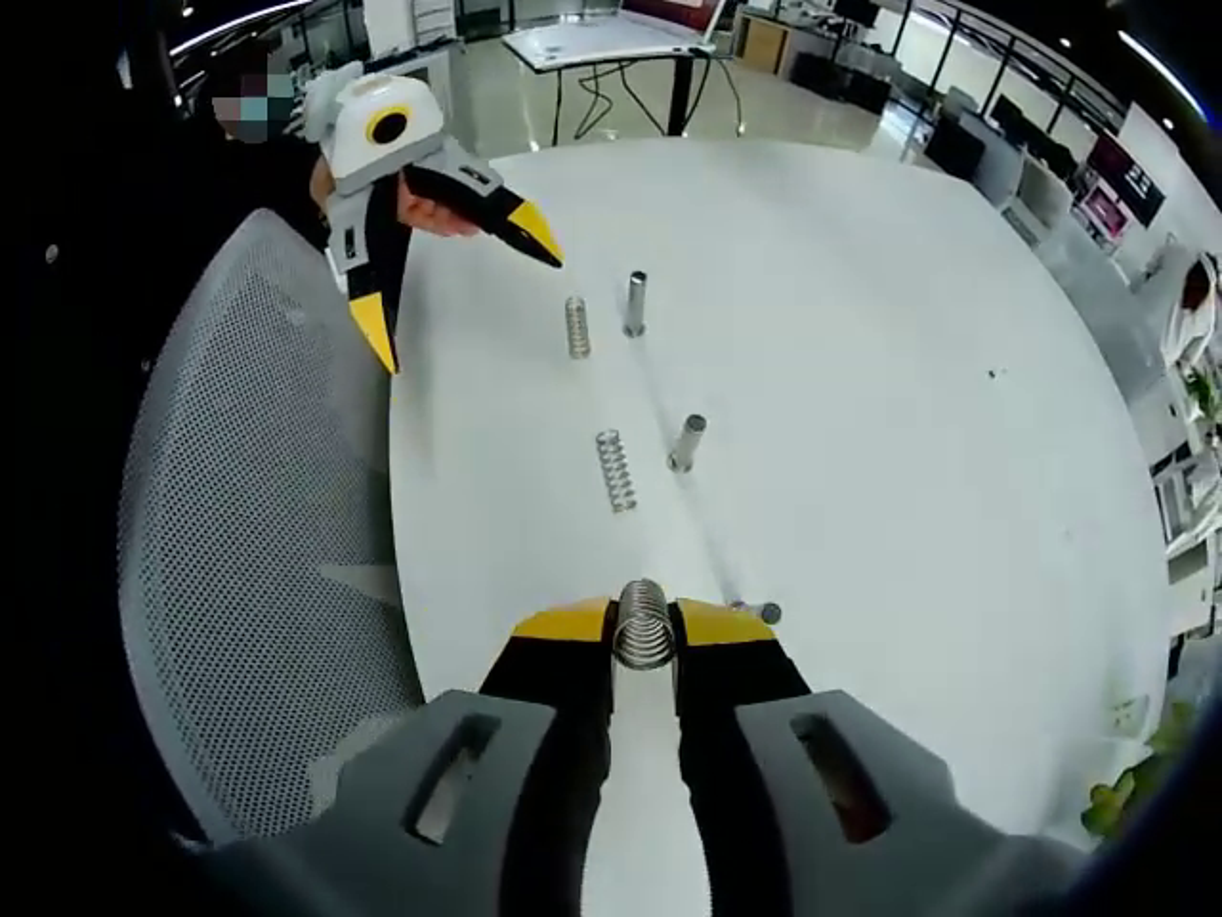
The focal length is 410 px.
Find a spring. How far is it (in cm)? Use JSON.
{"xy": [613, 459], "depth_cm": 26.8}
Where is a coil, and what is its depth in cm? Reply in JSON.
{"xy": [575, 306], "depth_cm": 31.8}
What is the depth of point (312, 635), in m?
0.17
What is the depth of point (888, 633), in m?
0.21
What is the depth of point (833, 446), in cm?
28.2
